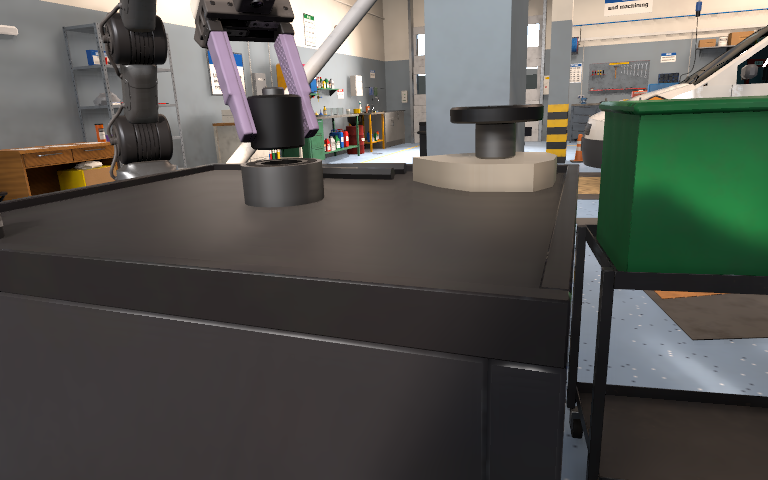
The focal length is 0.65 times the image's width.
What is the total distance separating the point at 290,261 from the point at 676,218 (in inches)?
40.45

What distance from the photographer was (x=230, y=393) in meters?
0.259

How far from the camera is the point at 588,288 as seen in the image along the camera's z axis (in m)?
2.908

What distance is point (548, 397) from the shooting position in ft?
0.649

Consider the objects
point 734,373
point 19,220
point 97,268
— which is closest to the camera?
point 97,268

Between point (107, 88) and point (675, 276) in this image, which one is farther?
point (107, 88)

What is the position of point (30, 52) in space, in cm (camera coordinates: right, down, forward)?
(-351.8, -186.6, 504.6)

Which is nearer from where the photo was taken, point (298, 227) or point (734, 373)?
point (298, 227)

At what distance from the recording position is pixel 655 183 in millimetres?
1051

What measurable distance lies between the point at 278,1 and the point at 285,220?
0.742 ft

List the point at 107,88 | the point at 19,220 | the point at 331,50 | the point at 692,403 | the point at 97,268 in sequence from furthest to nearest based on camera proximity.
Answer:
1. the point at 107,88
2. the point at 692,403
3. the point at 331,50
4. the point at 19,220
5. the point at 97,268

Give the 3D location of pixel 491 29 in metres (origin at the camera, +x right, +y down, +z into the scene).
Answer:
(0.364, -0.713, 1.717)

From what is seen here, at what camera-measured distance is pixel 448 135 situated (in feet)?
6.103

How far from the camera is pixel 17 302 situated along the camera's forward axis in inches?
11.91

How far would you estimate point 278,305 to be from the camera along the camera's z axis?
233 millimetres

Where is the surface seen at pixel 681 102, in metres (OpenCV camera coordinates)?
(0.583, -0.269, 0.993)

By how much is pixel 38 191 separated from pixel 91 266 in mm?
5960

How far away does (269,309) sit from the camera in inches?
9.29

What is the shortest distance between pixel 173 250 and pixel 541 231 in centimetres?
22.6

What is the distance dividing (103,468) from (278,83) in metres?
9.375

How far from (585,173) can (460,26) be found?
19.920 feet

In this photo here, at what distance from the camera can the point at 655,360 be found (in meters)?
2.093

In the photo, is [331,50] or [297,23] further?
[297,23]
